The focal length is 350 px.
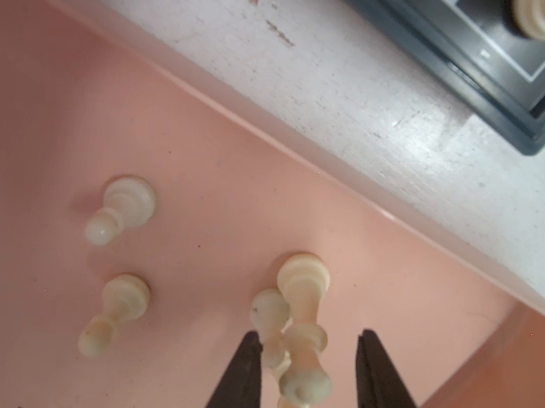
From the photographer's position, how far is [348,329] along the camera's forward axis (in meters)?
0.140

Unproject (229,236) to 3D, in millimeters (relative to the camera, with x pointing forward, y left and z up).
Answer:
(125, 14, -10)

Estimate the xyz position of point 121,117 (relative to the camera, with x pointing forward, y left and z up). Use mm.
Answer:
(110, 46, 26)

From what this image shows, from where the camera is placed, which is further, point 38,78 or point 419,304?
point 419,304

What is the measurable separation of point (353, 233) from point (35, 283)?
117 millimetres

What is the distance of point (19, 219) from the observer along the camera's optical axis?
5.03 inches

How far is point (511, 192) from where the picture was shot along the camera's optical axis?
113 mm

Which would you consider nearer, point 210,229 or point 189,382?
point 210,229

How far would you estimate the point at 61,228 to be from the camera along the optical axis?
128mm

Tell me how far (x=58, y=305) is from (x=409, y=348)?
13.7cm

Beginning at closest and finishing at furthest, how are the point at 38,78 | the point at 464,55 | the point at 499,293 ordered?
the point at 464,55
the point at 38,78
the point at 499,293

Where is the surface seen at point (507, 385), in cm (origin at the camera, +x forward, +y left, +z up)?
(13.2, -9.0, -6.4)

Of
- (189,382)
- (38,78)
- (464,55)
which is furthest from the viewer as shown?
(189,382)

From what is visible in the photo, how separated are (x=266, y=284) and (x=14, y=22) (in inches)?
4.27

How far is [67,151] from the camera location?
0.116m

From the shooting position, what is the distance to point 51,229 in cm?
12.9

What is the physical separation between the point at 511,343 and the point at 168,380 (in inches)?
5.53

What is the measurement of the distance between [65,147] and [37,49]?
2.8 cm

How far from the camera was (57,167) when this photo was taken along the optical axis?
4.65 inches

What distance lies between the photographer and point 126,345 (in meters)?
0.149

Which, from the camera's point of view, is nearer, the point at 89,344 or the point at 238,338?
the point at 89,344

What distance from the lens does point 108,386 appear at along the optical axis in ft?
0.528

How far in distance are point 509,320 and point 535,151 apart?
79 millimetres
